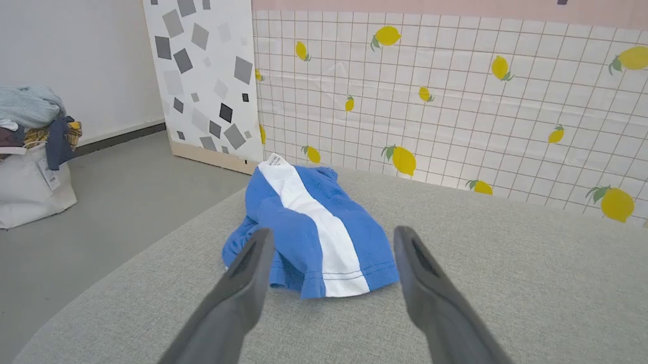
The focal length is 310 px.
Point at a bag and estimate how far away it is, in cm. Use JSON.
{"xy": [3, 182], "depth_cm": 96.0}
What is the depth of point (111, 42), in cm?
148.6
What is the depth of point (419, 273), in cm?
8.7
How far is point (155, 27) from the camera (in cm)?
120.0
